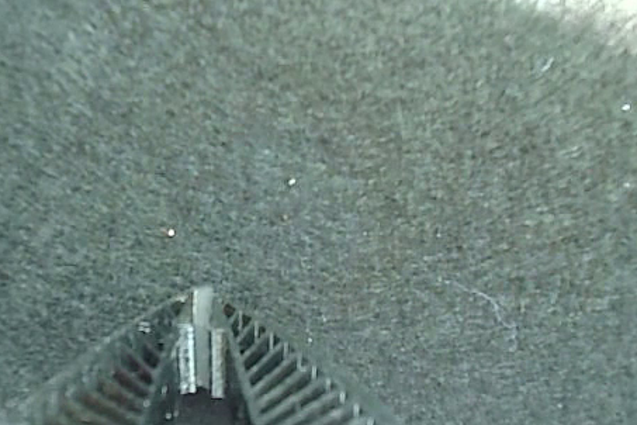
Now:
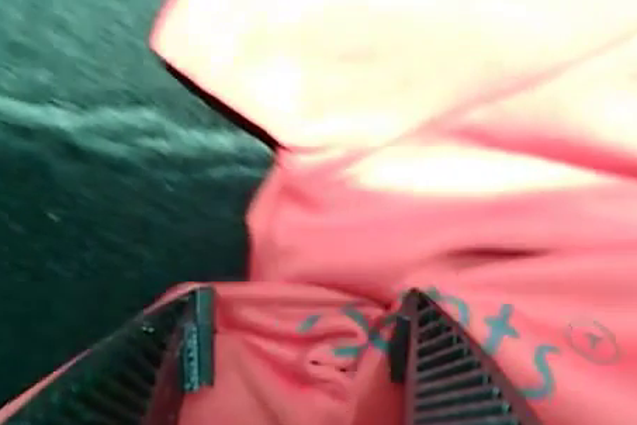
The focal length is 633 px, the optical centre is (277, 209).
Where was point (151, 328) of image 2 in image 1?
on the gripper
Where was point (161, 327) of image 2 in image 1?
on the gripper
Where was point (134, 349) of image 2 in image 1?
on the gripper
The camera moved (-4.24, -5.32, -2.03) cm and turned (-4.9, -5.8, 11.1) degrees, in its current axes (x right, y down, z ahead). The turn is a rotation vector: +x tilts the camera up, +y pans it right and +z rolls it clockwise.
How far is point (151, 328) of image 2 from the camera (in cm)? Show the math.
Same point in image 1: it moves with the camera, so can't triangulate
Depth ≈ 11.6 cm
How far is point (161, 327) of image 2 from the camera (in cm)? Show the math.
Same point in image 1: it moves with the camera, so can't triangulate
Depth ≈ 11.8 cm
